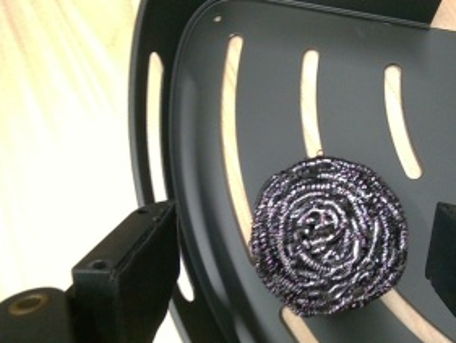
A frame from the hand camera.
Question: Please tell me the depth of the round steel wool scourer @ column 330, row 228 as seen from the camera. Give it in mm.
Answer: 123

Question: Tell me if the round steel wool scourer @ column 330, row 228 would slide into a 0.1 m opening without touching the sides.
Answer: yes

